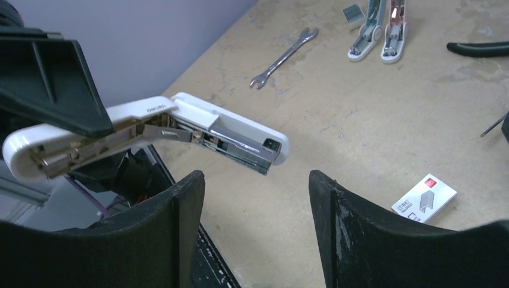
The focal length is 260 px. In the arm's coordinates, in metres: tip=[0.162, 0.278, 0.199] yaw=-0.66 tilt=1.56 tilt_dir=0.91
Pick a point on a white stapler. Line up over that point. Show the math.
White stapler: pixel (45, 151)
Going straight down, the gripper lands at: (339, 256)
Error right in the picture ≈ -0.098 m
Error up in the picture ≈ 0.007 m
Picture right, in the arm's axes = (cos(yaw), sin(yaw)) = (cos(-0.66), sin(-0.66)) = (0.790, -0.613)
Picture up, in the arm's axes = (-sin(yaw), cos(yaw)) = (0.613, 0.790)
Move = error right × picture right + error up × picture up = -0.098 × (0.790, -0.613) + 0.007 × (0.613, 0.790) = (-0.073, 0.066) m
Target = tip + move = (0.162, 0.278) + (-0.073, 0.066) = (0.089, 0.344) m
Distance to move = √((-0.073)² + 0.066²) = 0.098 m
Lined up before the move (within 0.02 m)? 0.098 ≥ 0.02, so no
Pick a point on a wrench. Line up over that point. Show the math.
Wrench: pixel (306, 36)
Going straight down, the gripper lands at: (339, 256)
Error right in the picture ≈ 0.019 m (measured in the arm's xy plane; from this camera angle, the point appears left of the landing spot)
Error up in the picture ≈ 0.408 m
Picture right, in the arm's axes = (cos(yaw), sin(yaw)) = (cos(-0.66), sin(-0.66)) = (0.790, -0.613)
Picture up, in the arm's axes = (-sin(yaw), cos(yaw)) = (0.613, 0.790)
Move = error right × picture right + error up × picture up = 0.019 × (0.790, -0.613) + 0.408 × (0.613, 0.790) = (0.265, 0.311) m
Target = tip + move = (0.162, 0.278) + (0.265, 0.311) = (0.427, 0.589) m
Distance to move = √(0.265² + 0.311²) = 0.409 m
Lined up before the move (within 0.02 m)? 0.409 ≥ 0.02, so no
